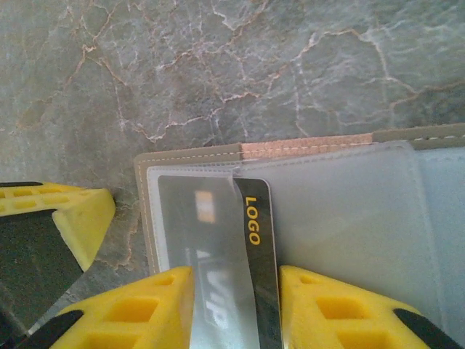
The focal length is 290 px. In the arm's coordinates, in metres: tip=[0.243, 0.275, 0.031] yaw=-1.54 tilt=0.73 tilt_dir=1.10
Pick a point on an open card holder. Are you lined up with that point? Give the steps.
Open card holder: at (190, 154)
Where the gripper would land if lowered straight down: (252, 269)
Gap right in the image ≈ -0.035 m
Gap up in the image ≈ 0.038 m
Image right, in the arm's axes = (cos(yaw), sin(yaw)) = (cos(-1.54), sin(-1.54)) = (0.031, -1.000)
Image up, in the arm's axes = (-sin(yaw), cos(yaw)) = (1.000, 0.031)
Move = gap right × image right + gap up × image up = -0.035 × (0.031, -1.000) + 0.038 × (1.000, 0.031) = (0.037, 0.036) m
Target = tip + move = (0.243, 0.275) + (0.037, 0.036) = (0.280, 0.311) m
Length of the move = √(0.037² + 0.036²) = 0.052 m
Lined up (within 0.02 m)? 0.052 ≥ 0.02, so no
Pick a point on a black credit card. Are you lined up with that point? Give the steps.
Black credit card: at (259, 240)
Where the gripper would land if lowered straight down: (252, 269)
Gap right in the image ≈ 0.003 m
Gap up in the image ≈ 0.011 m
Image right, in the arm's axes = (cos(yaw), sin(yaw)) = (cos(-1.54), sin(-1.54)) = (0.031, -1.000)
Image up, in the arm's axes = (-sin(yaw), cos(yaw)) = (1.000, 0.031)
Move = gap right × image right + gap up × image up = 0.003 × (0.031, -1.000) + 0.011 × (1.000, 0.031) = (0.011, -0.003) m
Target = tip + move = (0.243, 0.275) + (0.011, -0.003) = (0.254, 0.272) m
Length of the move = √(0.011² + (-0.003)²) = 0.011 m
Lined up (within 0.02 m)? 0.011 < 0.02, so yes
